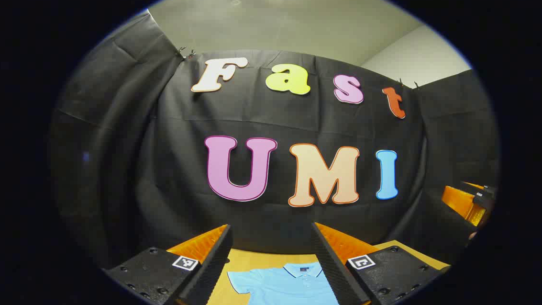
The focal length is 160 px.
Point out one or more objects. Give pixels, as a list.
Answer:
- light blue polo shirt (292,296)

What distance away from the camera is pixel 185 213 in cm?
59.9

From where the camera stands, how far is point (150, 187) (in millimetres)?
598

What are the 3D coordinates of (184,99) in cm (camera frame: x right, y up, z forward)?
(-47.6, 33.5, 70.2)

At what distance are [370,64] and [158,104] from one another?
2.506 metres

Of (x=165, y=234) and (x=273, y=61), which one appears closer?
(x=165, y=234)

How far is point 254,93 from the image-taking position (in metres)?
0.721

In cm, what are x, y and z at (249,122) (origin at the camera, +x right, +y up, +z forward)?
(-9.5, 15.5, 67.5)

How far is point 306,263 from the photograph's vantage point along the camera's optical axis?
0.496 metres

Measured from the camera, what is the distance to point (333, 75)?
0.774 metres

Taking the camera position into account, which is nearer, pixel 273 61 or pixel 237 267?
pixel 237 267

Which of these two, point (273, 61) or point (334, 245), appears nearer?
point (334, 245)

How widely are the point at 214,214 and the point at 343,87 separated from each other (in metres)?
1.020

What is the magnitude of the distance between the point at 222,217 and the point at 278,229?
0.255m

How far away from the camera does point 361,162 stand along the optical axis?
2.040 ft

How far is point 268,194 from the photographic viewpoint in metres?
0.609

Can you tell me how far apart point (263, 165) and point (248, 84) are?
0.493m

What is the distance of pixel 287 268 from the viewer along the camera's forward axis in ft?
1.458
